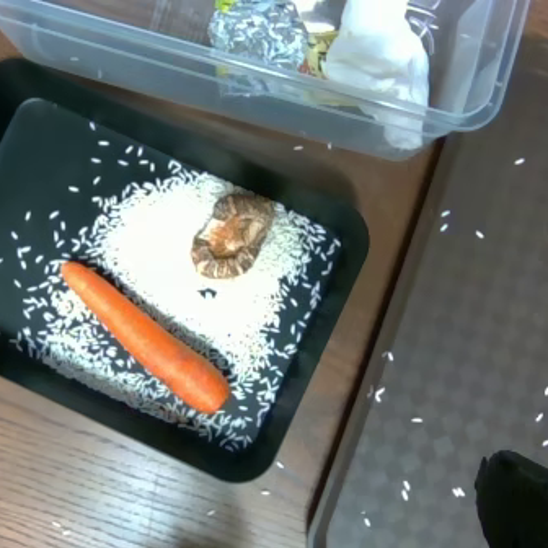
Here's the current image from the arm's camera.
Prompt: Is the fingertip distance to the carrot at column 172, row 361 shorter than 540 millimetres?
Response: Yes

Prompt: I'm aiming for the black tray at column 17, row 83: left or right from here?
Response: Left

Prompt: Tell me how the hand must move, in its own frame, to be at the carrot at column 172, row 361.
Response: Left: 3.6 centimetres, down: 11.4 centimetres and forward: 21.4 centimetres

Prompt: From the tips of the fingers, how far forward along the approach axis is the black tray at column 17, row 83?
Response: 31.7 centimetres

